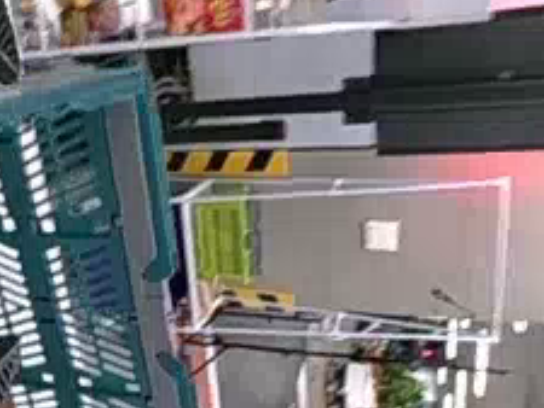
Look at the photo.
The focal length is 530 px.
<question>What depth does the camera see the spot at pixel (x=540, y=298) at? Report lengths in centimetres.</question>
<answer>Estimated at 211.8 cm.</answer>
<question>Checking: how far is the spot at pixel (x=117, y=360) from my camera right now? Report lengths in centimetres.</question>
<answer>It's roughly 49.2 cm from the lens.</answer>
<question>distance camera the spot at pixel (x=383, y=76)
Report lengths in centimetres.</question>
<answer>Depth: 128.4 cm.</answer>
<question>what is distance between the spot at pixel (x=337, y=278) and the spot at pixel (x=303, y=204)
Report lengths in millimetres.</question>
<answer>364 mm or so.</answer>
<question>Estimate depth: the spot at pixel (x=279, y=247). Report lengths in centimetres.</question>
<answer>Close to 232.1 cm.</answer>
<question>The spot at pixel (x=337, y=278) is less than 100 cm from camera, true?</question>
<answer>no</answer>
